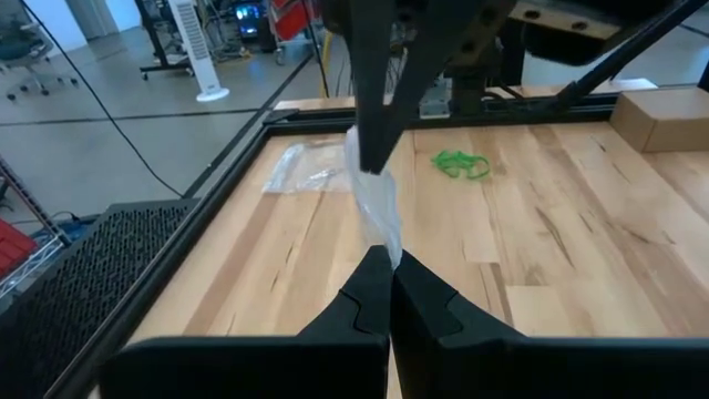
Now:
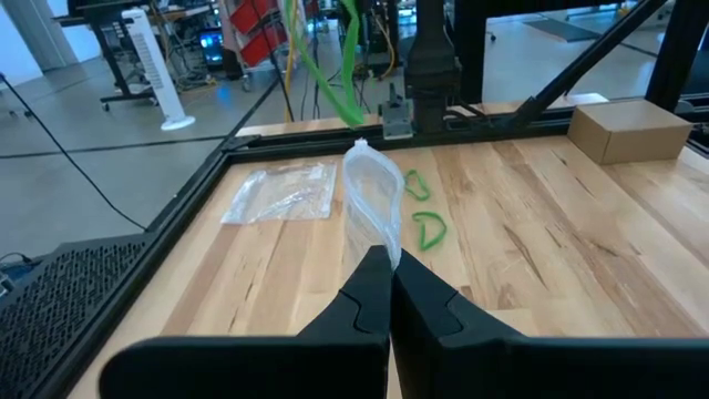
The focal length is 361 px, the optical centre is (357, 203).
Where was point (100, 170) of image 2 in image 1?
[140, 137]
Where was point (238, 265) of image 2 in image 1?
[279, 231]
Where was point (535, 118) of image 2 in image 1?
[576, 102]
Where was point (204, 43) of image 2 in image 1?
[239, 15]
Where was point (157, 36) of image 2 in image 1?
[195, 7]
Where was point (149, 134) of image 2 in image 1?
[185, 105]
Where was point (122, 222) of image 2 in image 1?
[160, 187]
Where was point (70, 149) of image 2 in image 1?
[115, 116]
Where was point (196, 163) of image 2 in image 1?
[229, 134]
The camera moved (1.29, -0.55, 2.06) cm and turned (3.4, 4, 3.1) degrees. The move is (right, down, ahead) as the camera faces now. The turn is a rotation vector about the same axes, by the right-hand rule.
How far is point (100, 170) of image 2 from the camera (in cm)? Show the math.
Same point in image 1: (140, 137)
Lens distortion: small
Corrected for the turn = (140, 137) rotated by (-3.4, -4, -3.1) degrees = (103, 169)
Shift in x = 103 - 100 = 3 px, too small to triangulate
Depth: about 255.1 cm
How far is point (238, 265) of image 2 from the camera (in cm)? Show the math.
Same point in image 1: (279, 231)
Lens distortion: small
Corrected for the turn = (279, 231) rotated by (-3.4, -4, -3.1) degrees = (254, 258)
Shift in x = 254 - 238 = 16 px
Pixels from centre = 254 - 357 = -103 px
Depth = (focal length * move right - pixels from centre * move ahead) / shift = (361 * 1.29 - (-103) * 2.06) / 16 = (465.69 - (-212.18)) / 16 = 677.87 / 16 = 42.4 cm
